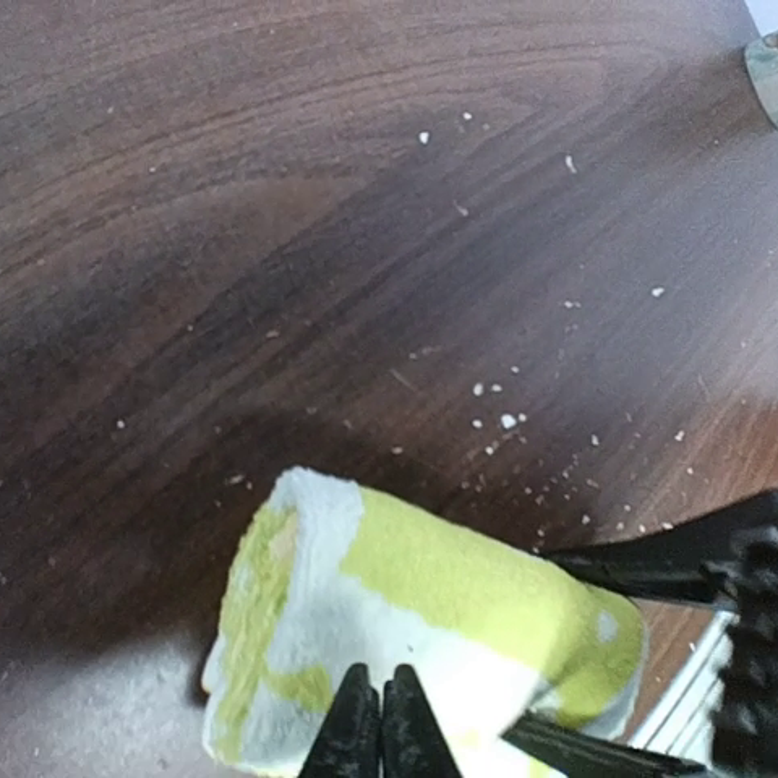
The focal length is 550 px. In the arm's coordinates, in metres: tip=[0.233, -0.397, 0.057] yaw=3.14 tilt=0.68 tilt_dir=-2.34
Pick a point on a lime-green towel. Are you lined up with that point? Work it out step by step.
Lime-green towel: pixel (346, 576)
Spot straight below the gripper: (293, 615)
Error right in the image ≈ -0.004 m
Error up in the image ≈ 0.021 m
Image right, in the arm's axes = (cos(yaw), sin(yaw)) = (cos(3.14), sin(3.14)) = (-1.000, 0.002)
Image up, in the arm's axes = (-sin(yaw), cos(yaw)) = (-0.002, -1.000)
Move = error right * image right + error up * image up = -0.004 * (-1.000, 0.002) + 0.021 * (-0.002, -1.000) = (0.004, -0.021) m
Goal = tip + move = (0.233, -0.397) + (0.004, -0.021) = (0.237, -0.418) m
Distance to move = sqrt(0.004^2 + (-0.021)^2) = 0.021 m
Lined up (within 0.02 m)? 0.021 >= 0.02, so no
